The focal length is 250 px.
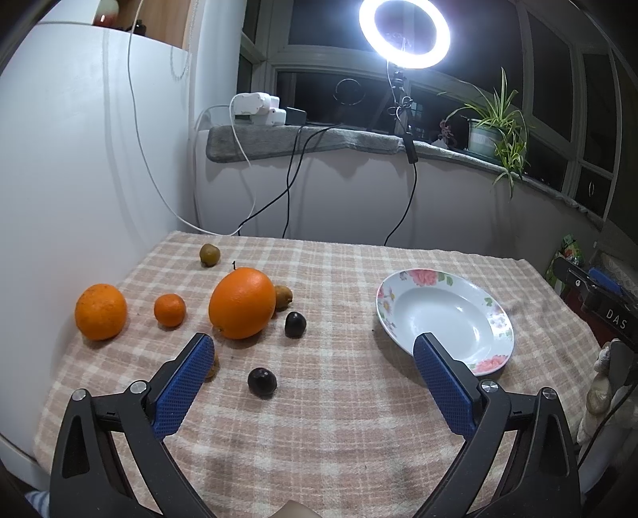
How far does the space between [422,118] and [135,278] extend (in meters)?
1.354

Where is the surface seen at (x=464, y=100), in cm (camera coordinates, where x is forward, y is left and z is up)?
(91.7, -82.2, 89.7)

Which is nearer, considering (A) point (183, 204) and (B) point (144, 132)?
(B) point (144, 132)

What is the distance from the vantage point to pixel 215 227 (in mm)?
580

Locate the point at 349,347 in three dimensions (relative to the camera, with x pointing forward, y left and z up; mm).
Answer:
(239, -37, -85)

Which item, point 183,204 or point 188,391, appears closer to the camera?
point 188,391

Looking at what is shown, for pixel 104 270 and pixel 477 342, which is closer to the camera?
pixel 477 342

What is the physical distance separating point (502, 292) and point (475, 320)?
0.465 feet

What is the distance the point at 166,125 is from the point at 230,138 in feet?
0.483

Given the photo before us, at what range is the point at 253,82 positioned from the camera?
91.8cm

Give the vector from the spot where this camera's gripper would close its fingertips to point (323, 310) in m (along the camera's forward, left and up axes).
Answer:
(0.154, -0.012, -0.019)

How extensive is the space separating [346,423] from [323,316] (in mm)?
131

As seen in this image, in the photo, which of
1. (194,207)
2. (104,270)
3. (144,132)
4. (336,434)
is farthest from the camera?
(194,207)

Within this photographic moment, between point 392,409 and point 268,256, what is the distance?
10.88 inches

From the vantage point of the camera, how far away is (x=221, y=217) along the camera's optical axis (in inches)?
22.25

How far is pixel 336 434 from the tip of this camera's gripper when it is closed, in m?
0.103

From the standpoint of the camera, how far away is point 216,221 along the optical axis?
57.1 centimetres

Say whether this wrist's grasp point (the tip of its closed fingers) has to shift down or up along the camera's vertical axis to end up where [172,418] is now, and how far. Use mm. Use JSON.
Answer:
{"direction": "down", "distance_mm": 18}

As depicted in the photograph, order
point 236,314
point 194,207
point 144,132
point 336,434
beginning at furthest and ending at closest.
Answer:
point 194,207
point 144,132
point 236,314
point 336,434

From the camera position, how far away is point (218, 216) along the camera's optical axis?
1.851ft

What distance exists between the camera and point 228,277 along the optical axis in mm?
233

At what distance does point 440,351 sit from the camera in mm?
85

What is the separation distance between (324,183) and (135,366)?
0.485 metres

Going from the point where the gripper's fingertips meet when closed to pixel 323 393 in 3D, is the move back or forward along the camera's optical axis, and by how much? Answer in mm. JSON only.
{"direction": "forward", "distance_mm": 60}

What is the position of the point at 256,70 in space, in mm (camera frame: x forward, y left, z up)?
(887, 276, 940)

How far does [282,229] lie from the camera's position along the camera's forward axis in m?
0.582

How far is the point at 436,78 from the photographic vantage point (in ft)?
2.876
